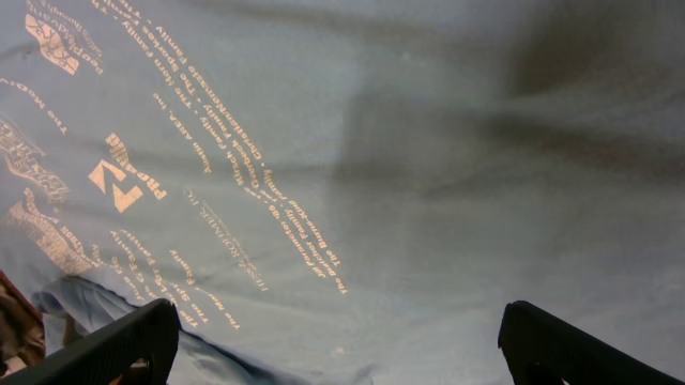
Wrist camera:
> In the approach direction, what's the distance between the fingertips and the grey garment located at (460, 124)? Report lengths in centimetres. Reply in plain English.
Only counting the approach direction, the grey garment located at (460, 124) is forward of the fingertip plane by 7.2 cm.
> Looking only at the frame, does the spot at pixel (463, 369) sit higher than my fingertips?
No.
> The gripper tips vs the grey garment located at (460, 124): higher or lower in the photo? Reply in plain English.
The gripper tips are lower in the photo.
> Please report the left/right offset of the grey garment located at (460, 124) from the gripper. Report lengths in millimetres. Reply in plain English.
Compared with the fingertips, the grey garment located at (460, 124) sits off to the side by 50 mm right.
